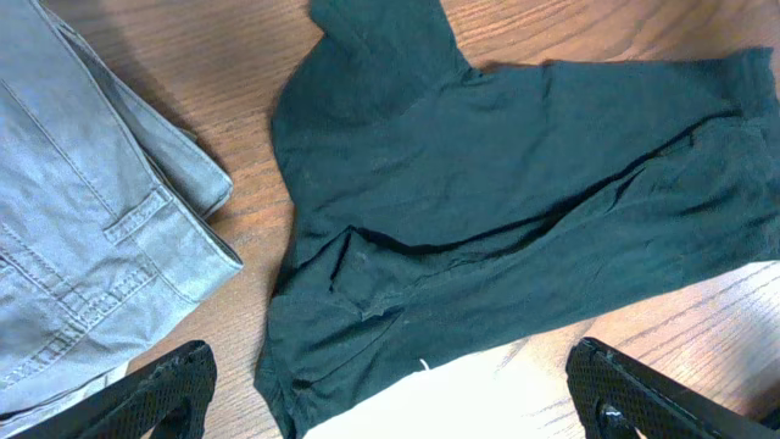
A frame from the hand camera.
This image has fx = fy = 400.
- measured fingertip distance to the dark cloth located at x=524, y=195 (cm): 30
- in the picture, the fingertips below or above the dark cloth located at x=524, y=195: below
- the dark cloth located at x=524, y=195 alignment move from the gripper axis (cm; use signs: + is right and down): [12, 7]
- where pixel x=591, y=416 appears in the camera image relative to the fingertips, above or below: below
